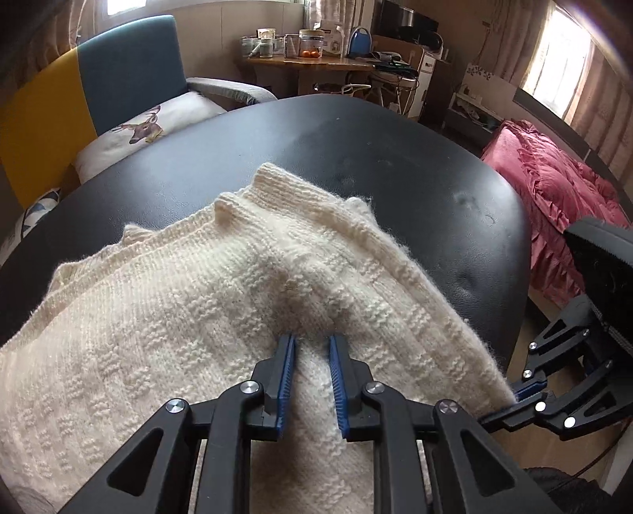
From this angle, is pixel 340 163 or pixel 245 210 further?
pixel 340 163

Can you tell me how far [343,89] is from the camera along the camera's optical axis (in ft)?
2.806

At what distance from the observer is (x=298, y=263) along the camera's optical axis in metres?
0.143

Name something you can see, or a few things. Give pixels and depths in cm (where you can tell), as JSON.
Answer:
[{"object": "cluttered wooden desk", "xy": [309, 63]}, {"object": "deer cushion", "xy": [139, 127], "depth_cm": 46.7}, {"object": "cream knitted sweater", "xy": [198, 297], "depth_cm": 14.4}, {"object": "black padded table", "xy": [396, 158], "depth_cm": 30.6}]

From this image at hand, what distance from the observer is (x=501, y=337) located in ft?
0.542

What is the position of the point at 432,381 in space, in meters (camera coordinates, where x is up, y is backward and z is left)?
(-0.065, -0.120, -0.071)

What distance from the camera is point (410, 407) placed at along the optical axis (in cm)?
7.2

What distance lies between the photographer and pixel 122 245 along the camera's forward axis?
177 mm

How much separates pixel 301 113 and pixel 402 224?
0.997 ft

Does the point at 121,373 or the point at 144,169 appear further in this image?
the point at 144,169

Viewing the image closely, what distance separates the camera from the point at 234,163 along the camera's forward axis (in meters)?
0.267

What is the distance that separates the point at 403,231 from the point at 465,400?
0.163m

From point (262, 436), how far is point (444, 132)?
2.552 meters

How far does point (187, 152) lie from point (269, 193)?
0.662 feet

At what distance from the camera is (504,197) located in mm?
303

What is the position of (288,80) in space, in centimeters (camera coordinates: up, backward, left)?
(112.5, -107.8, 13.8)

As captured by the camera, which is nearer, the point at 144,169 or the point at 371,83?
the point at 144,169

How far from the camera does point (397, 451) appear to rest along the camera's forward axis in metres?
0.049
